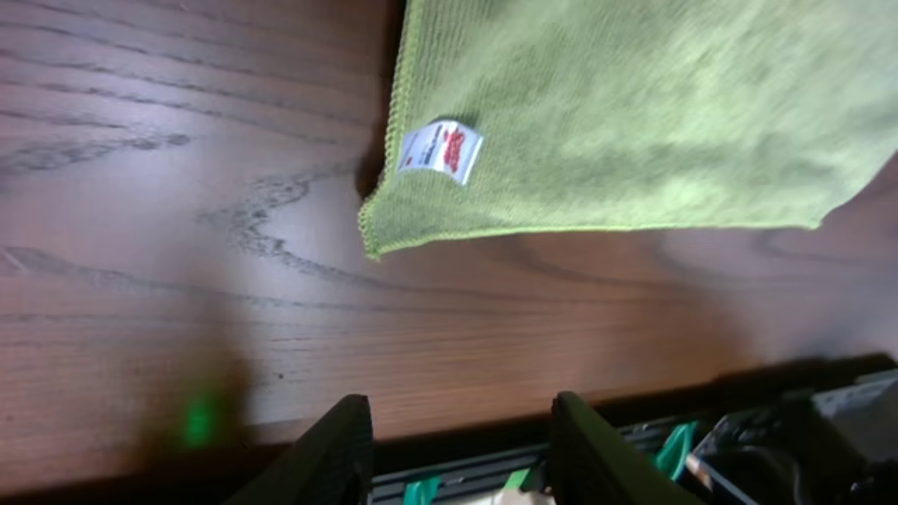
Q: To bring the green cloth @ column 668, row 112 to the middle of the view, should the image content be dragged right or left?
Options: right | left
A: left
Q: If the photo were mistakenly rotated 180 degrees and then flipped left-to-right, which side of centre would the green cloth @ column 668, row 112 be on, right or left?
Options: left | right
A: right
